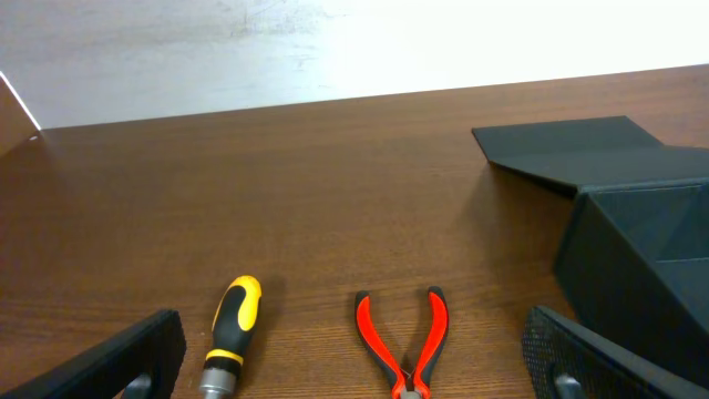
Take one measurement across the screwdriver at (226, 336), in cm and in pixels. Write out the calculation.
True size ≈ 2.5 cm
Edge pixels: (212, 333), (249, 342)
Apparent size = sqrt((249 - 212)^2 + (342 - 333)^2) = 38 px
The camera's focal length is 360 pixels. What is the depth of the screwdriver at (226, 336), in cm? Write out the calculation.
Depth = focal length * true size / apparent size = 360 * 2.5 / 38 = 23.7 cm
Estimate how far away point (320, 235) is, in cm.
34.9
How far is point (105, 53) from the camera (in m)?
0.550
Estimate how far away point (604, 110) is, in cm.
49.8
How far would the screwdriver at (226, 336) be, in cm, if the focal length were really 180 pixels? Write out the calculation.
Depth = focal length * true size / apparent size = 180 * 2.5 / 38 = 11.8 cm
